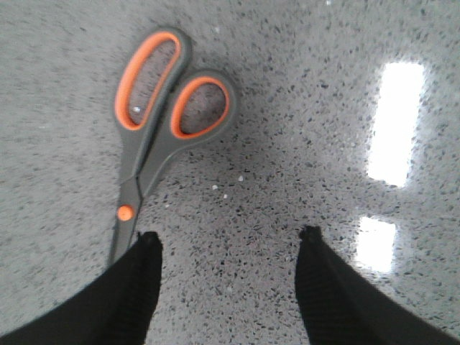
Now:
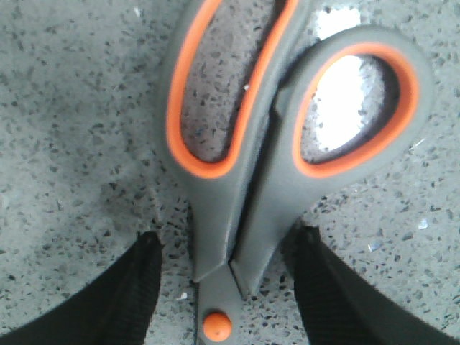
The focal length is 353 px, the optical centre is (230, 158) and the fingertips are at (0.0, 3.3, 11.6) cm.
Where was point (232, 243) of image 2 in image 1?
[139, 167]
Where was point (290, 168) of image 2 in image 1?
[168, 131]
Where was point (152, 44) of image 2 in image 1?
[121, 63]
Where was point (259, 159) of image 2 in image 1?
[157, 126]
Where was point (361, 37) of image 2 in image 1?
[209, 74]
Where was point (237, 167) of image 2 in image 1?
[144, 127]
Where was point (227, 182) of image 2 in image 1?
[139, 133]
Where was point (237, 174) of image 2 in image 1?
[144, 130]
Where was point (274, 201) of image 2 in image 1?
[160, 147]
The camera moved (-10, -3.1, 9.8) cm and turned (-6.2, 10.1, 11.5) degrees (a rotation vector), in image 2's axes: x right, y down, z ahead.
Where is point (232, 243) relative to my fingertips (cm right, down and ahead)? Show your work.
Same point in image 1: (139, 167)
Lens distortion: small
Corrected for the turn = (139, 167) rotated by (6.2, -10.1, -11.5) degrees = (69, 154)
Disparity in x = 69 − 232 = -163 px
Pixels from centre = 69 − 230 = -161 px
Depth = (focal length × move right − pixels from centre × move ahead) ÷ disparity = (353 × (-10) − (-161) × 9.8) ÷ (-163) = (-3530 − (-1577.8)) ÷ (-163) = -1952.2 ÷ (-163) = 12.0 cm
Right of the camera = (x − centre x) × depth ÷ focal length = (232 − 230) × 12.0 ÷ 353 = 0.1 cm
Down from the camera = (y − centre y) × depth ÷ focal length = (243 − 158) × 12.0 ÷ 353 = 2.9 cm
From the fingertips = (right, down, depth) − fingertips = (0.1, 2.9, 12.0) − (0.0, 3.3, 11.6) = (0.1, -0.4, 0.4) cm
Between the fingers? yes
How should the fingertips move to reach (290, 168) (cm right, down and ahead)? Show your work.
Same point in image 1: (168, 131)
Lens distortion: small
Corrected for the turn = (168, 131) rotated by (6.2, -10.1, -11.5) degrees = (92, 110)
Disparity in x = 92 − 290 = -198 px
Pixels from centre = 92 − 230 = -138 px
Depth = (focal length × move right − pixels from centre × move ahead) ÷ disparity = (353 × (-10) − (-138) × 9.8) ÷ (-198) = (-3530 − (-1352.4)) ÷ (-198) = -2177.6 ÷ (-198) = 11.0 cm
Right of the camera = (x − centre x) × depth ÷ focal length = (290 − 230) × 11.0 ÷ 353 = 1.9 cm
Down from the camera = (y − centre y) × depth ÷ focal length = (168 − 158) × 11.0 ÷ 353 = 0.3 cm
From the fingertips = (right, down, depth) − fingertips = (1.9, 0.3, 11.0) − (0.0, 3.3, 11.6) = (1.9, -3.0, -0.6) cm
Between the fingers? no
